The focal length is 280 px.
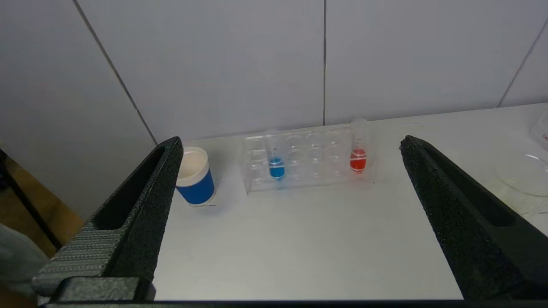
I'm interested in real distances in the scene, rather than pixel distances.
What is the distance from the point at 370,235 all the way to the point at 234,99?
0.374m

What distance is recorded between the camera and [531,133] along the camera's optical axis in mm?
543

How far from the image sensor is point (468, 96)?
0.609 metres

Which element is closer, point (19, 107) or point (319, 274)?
point (319, 274)

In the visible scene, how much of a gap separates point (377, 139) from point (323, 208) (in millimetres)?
217

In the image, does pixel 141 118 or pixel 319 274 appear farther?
pixel 141 118

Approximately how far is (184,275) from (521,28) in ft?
2.419

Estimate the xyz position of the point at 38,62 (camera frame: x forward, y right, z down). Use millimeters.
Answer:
(537, -457, -175)

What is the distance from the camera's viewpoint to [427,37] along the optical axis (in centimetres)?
51.1

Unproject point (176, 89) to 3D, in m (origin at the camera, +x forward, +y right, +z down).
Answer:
(0.574, -0.197, -0.131)

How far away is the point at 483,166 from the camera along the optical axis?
0.513m

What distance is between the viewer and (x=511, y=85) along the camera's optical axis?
0.586 m

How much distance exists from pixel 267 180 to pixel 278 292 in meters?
0.213

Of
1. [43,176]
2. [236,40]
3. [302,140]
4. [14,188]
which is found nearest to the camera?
[236,40]

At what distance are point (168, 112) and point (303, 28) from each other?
341mm

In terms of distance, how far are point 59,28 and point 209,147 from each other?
1.168 feet

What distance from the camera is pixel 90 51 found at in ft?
1.700

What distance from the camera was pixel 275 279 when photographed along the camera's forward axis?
41.7 centimetres

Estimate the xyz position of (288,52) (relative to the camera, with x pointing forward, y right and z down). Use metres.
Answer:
(0.520, 0.032, -0.188)

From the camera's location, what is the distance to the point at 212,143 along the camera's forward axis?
0.669 m

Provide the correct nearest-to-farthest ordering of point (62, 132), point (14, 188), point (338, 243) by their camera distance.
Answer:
point (338, 243)
point (62, 132)
point (14, 188)

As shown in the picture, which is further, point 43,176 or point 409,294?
point 43,176

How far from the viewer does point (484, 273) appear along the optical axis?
0.071 metres
